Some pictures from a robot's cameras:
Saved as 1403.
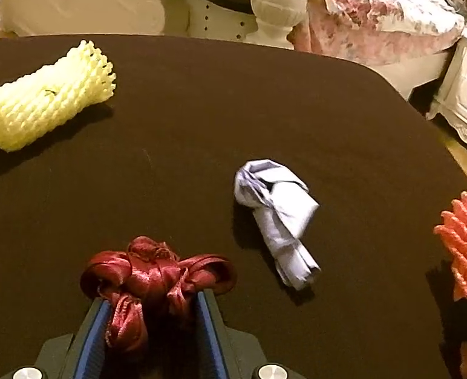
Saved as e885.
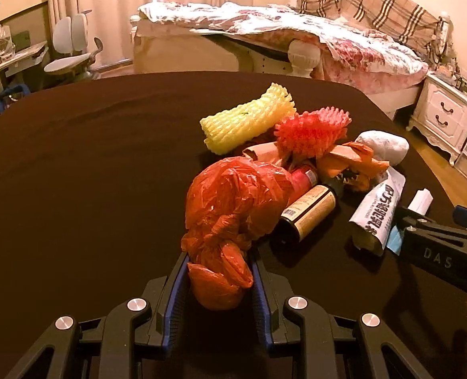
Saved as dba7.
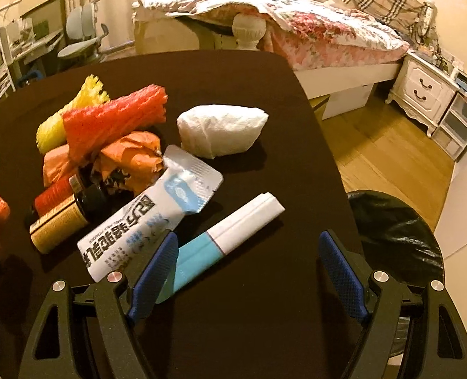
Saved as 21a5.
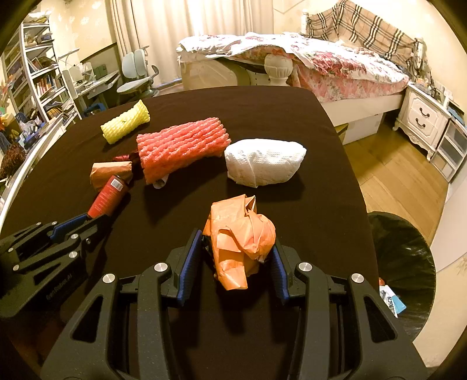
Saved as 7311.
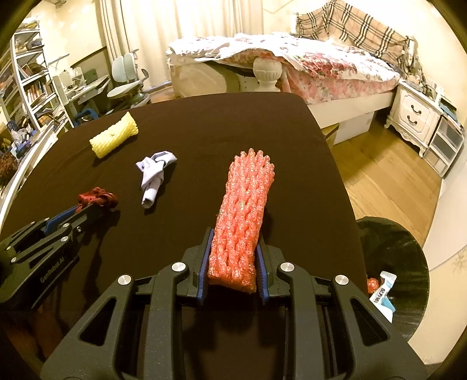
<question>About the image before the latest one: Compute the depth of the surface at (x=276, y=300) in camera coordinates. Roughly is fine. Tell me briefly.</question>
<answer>Looks like 9cm.</answer>
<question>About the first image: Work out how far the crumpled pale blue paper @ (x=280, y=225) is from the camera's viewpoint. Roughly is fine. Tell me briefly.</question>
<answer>It's 16cm away.</answer>
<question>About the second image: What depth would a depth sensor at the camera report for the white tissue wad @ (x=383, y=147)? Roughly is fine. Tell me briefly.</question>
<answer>Roughly 21cm.</answer>
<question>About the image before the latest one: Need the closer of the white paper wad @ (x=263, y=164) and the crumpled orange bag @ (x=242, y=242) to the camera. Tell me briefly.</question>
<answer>the crumpled orange bag</answer>
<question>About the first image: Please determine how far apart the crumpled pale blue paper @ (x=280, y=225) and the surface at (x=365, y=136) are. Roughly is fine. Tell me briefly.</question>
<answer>~15cm</answer>
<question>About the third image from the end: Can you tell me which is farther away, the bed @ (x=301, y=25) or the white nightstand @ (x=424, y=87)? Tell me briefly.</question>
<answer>The white nightstand, it's more distant.</answer>
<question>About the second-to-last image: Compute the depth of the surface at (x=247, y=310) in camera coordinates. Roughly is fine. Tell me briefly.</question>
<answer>Roughly 9cm from the viewpoint.</answer>
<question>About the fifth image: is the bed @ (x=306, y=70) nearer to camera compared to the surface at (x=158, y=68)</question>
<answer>Yes.</answer>
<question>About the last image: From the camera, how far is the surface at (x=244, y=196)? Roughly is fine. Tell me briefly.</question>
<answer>11cm from the camera.</answer>
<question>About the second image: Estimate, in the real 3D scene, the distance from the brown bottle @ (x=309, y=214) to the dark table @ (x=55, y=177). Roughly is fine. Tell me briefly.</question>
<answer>They're about 23cm apart.</answer>
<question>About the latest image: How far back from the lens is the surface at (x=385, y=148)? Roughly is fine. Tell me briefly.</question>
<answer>I'd say 107cm.</answer>
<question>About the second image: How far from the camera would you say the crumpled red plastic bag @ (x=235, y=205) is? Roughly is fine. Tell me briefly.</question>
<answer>10cm, roughly.</answer>
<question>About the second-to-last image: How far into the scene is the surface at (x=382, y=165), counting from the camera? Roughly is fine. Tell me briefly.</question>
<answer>The camera is 92cm from the surface at (x=382, y=165).</answer>
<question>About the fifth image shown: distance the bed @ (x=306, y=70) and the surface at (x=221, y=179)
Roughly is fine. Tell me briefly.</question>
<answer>My estimate is 56cm.</answer>
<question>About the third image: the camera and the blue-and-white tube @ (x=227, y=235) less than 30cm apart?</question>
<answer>Yes.</answer>
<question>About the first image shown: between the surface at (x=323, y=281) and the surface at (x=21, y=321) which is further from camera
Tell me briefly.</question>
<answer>The surface at (x=323, y=281), by depth.</answer>
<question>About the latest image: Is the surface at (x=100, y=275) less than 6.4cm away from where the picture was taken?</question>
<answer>No.</answer>
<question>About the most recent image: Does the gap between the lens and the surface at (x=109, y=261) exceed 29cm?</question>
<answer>No.</answer>
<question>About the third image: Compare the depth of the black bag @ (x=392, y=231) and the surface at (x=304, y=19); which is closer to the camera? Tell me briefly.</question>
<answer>The black bag @ (x=392, y=231), by the look of it.</answer>
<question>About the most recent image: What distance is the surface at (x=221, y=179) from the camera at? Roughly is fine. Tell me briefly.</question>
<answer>Roughly 18cm from the viewpoint.</answer>
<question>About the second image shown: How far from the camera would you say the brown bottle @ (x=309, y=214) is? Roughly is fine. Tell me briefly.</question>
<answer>Looks like 16cm.</answer>
